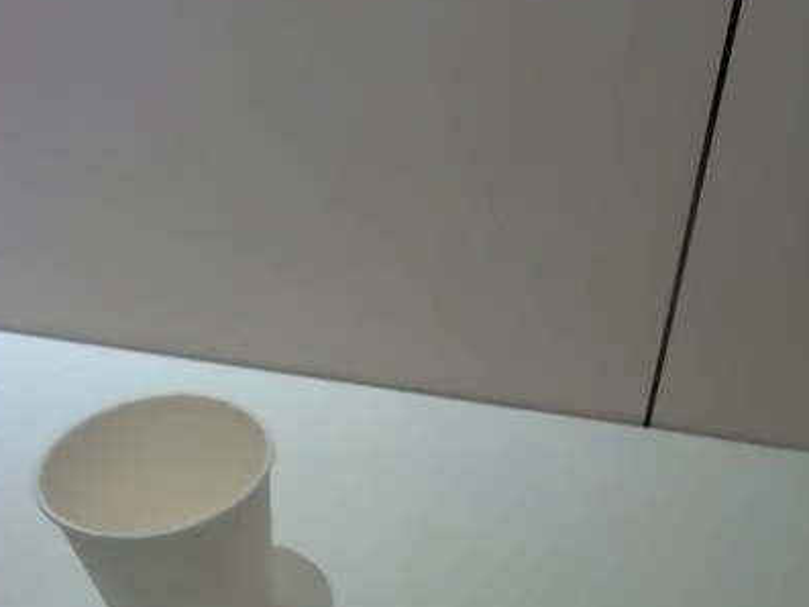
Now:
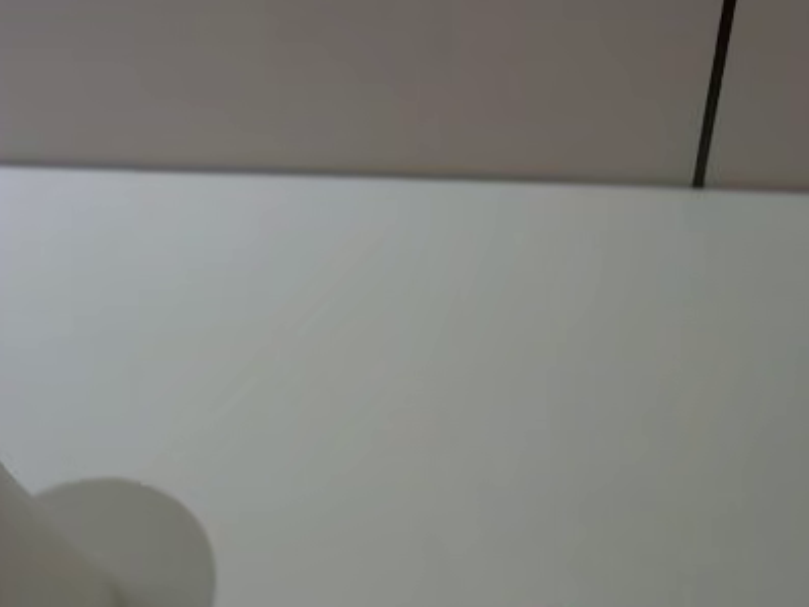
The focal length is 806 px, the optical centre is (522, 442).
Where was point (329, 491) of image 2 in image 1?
[406, 567]
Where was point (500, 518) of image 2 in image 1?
[513, 593]
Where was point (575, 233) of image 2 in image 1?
[569, 443]
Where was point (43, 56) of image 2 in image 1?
[262, 302]
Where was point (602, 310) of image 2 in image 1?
[583, 487]
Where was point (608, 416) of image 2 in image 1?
[583, 545]
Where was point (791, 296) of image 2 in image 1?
[700, 493]
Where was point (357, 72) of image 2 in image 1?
[450, 335]
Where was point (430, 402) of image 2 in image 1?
[473, 525]
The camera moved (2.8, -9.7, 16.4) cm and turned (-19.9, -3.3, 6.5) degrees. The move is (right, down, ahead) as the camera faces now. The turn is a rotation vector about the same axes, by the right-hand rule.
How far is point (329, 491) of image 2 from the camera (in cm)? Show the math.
Same point in image 1: (406, 567)
Lens distortion: small
Corrected for the turn = (406, 567) rotated by (19.9, 3.3, -6.5) degrees = (452, 295)
Shift in y = 295 − 491 = -196 px
Pixels from centre = 295 − 442 = -147 px
Depth = (focal length × move down − pixels from centre × move ahead) ÷ shift = (806 × (-9.7) − (-147) × 16.4) ÷ (-196) = (-7818.2 − (-2410.8)) ÷ (-196) = -5407.4 ÷ (-196) = 27.6 cm
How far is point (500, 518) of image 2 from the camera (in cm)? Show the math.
Same point in image 1: (513, 593)
Lens distortion: small
Corrected for the turn = (513, 593) rotated by (19.9, 3.3, -6.5) degrees = (561, 308)
Shift in y = 308 − 518 = -210 px
Pixels from centre = 308 − 442 = -134 px
Depth = (focal length × move down − pixels from centre × move ahead) ÷ shift = (806 × (-9.7) − (-134) × 16.4) ÷ (-210) = (-7818.2 − (-2197.6)) ÷ (-210) = -5620.6 ÷ (-210) = 26.8 cm
